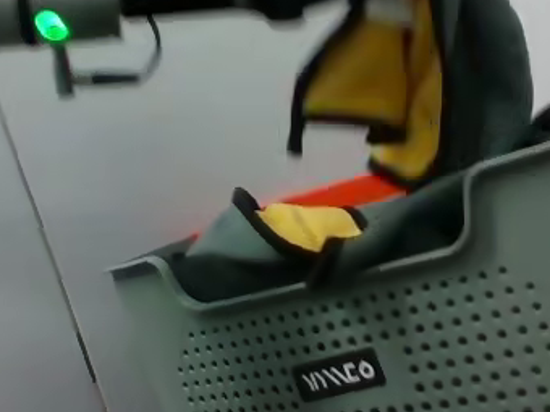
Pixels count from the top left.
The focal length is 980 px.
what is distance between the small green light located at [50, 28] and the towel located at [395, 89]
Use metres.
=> A string stretched from the small green light located at [50, 28] to the towel located at [395, 89] would measure 0.180 m.
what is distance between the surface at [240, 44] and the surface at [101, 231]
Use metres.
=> A string stretched from the surface at [240, 44] to the surface at [101, 231] would measure 0.196 m.
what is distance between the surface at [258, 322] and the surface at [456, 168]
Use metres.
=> A string stretched from the surface at [258, 322] to the surface at [456, 168] would measure 0.140 m.
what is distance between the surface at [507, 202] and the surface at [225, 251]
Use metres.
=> A string stretched from the surface at [507, 202] to the surface at [225, 251] would measure 0.177 m.
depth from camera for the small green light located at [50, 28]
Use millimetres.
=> Seen from the camera, the small green light located at [50, 28] lies at a depth of 439 mm.
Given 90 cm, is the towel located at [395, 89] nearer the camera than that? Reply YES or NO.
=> YES
